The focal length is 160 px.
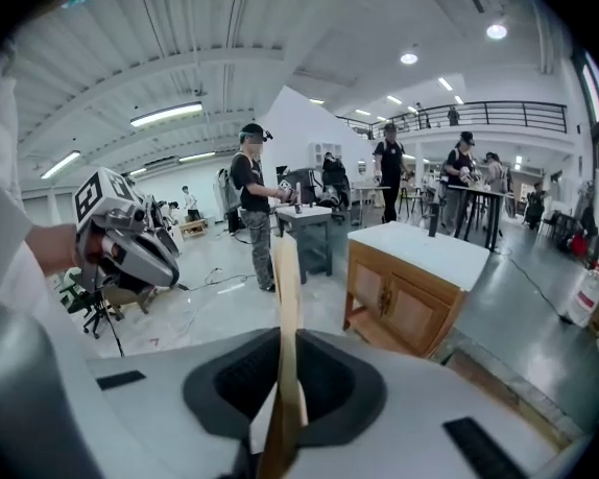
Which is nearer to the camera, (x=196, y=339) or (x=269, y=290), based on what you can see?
(x=196, y=339)

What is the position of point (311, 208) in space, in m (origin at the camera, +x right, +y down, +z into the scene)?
(0.138, -0.360, 1.796)

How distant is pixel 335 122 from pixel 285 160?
7.859 feet

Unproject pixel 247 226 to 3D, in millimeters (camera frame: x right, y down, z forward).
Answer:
(-465, -117, 1380)

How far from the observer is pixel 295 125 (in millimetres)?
3490

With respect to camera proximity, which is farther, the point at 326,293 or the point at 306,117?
the point at 306,117

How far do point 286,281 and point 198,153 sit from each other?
18.649 ft

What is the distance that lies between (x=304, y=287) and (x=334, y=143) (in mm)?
4475

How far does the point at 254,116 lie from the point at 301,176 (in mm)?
1922

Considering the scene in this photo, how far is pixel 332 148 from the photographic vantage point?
14.297 ft

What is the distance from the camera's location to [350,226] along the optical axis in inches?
103.17

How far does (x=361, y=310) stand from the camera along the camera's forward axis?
1.078 meters

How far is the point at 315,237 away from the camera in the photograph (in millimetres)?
1815

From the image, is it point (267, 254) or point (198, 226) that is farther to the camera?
point (198, 226)

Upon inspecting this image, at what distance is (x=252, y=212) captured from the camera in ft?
4.315

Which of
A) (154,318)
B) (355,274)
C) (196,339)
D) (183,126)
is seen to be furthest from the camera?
(183,126)

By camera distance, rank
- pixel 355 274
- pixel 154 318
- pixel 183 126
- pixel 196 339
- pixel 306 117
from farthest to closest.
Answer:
pixel 306 117 → pixel 183 126 → pixel 154 318 → pixel 196 339 → pixel 355 274

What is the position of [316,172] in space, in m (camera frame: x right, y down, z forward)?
(0.357, -1.365, 3.111)

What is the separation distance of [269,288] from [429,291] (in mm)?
1442

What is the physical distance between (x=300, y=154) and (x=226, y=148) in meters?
2.539

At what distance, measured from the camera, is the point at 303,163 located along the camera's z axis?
3887mm

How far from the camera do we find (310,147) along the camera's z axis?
3923 millimetres

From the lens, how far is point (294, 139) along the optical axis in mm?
3574
